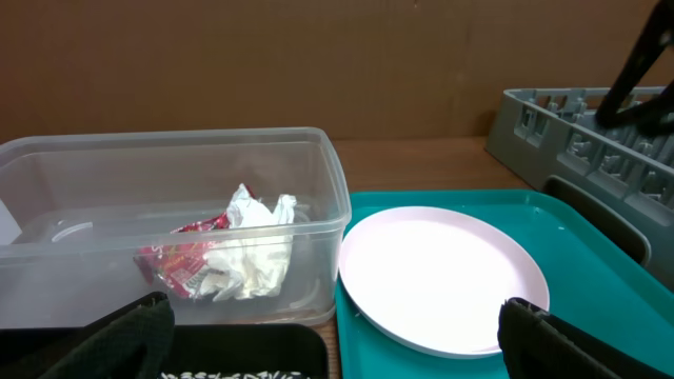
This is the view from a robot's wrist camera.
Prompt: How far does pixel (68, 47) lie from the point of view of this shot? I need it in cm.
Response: ~48.8 centimetres

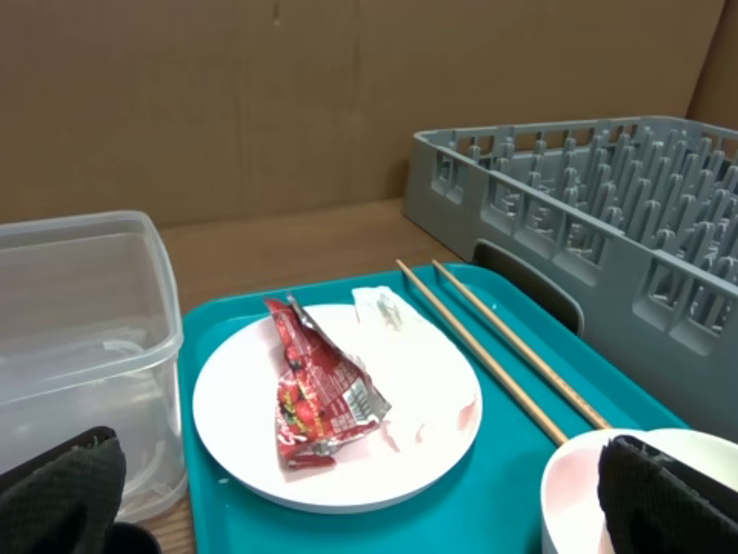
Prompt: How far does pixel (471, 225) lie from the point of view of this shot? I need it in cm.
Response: ~53.2 centimetres

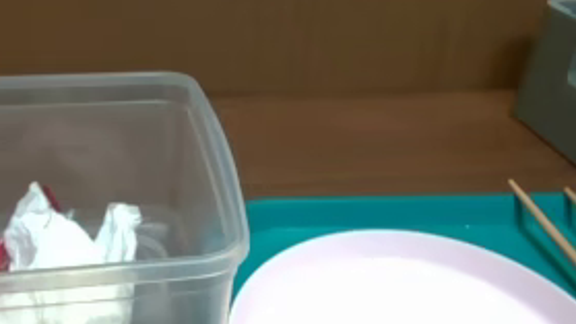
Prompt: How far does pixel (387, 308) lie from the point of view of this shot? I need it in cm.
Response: ~36.2 centimetres

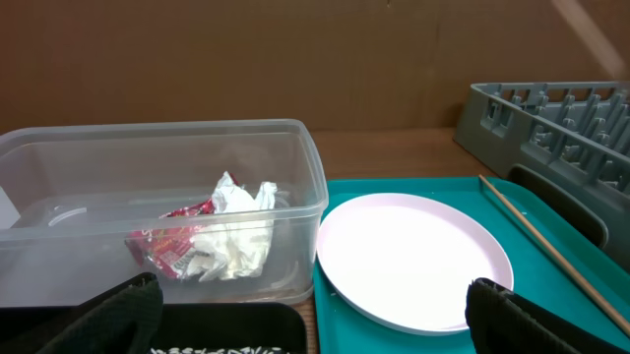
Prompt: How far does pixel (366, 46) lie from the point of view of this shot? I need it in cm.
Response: ~54.8 centimetres

